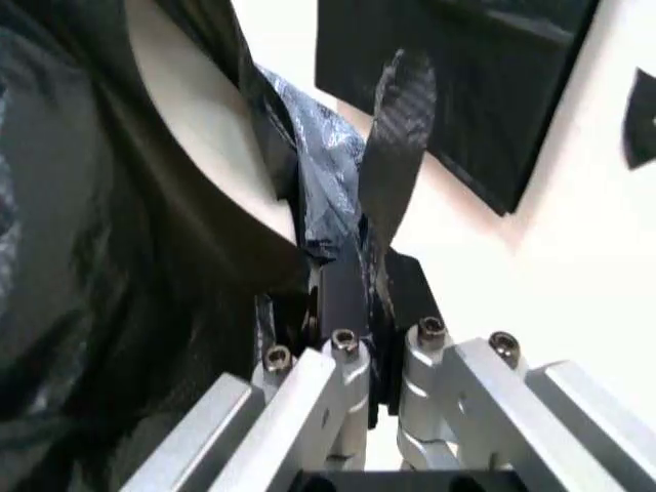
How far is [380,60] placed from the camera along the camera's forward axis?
14.87 inches

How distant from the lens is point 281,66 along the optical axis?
0.590 meters

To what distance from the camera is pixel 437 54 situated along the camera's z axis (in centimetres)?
31.8
